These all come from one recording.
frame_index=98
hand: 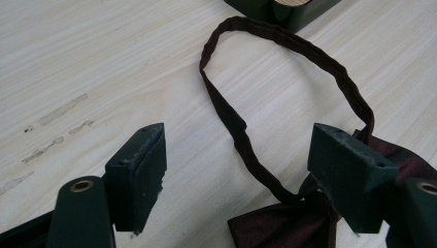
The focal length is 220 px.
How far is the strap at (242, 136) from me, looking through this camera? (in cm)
15.5 cm.

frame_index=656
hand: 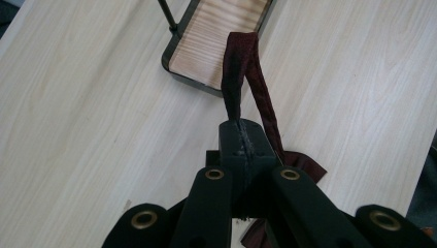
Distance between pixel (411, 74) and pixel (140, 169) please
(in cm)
34.8 cm.

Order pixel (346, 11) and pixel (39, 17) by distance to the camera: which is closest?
Pixel (346, 11).

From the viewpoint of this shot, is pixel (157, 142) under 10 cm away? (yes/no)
No.

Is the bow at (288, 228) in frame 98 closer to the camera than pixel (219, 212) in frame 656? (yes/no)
No.

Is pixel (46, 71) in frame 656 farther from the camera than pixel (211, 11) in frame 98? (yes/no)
Yes.

